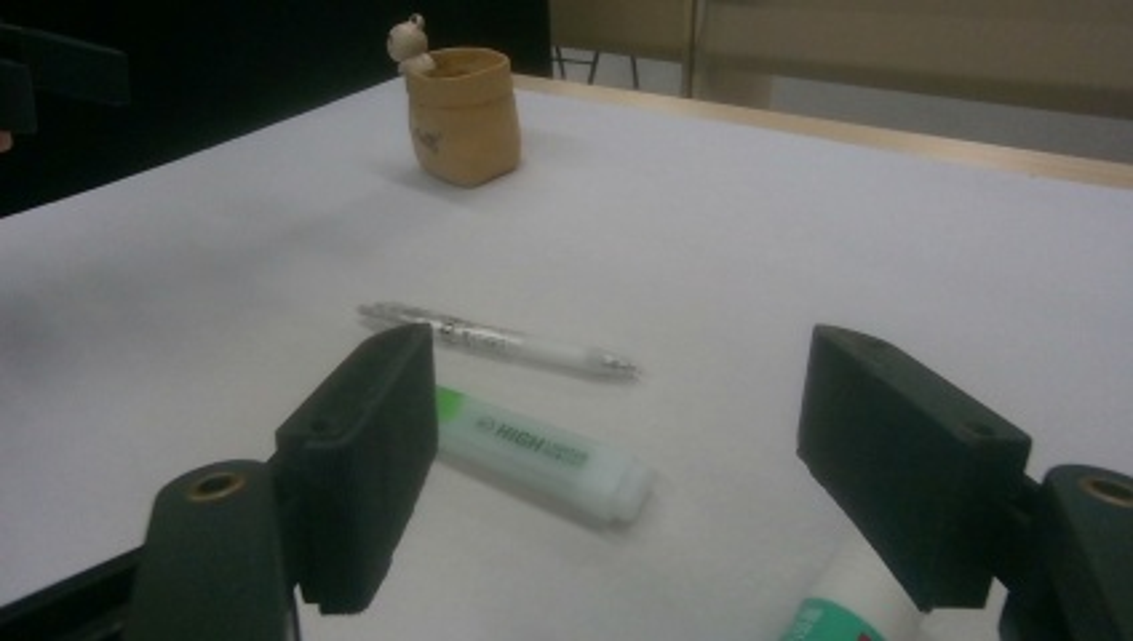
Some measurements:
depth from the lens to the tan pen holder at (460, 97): 0.374 m
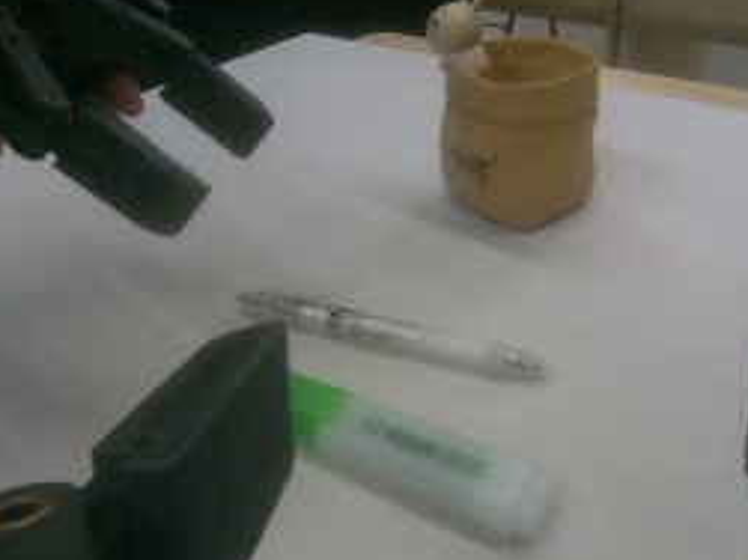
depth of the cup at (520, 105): 0.293 m
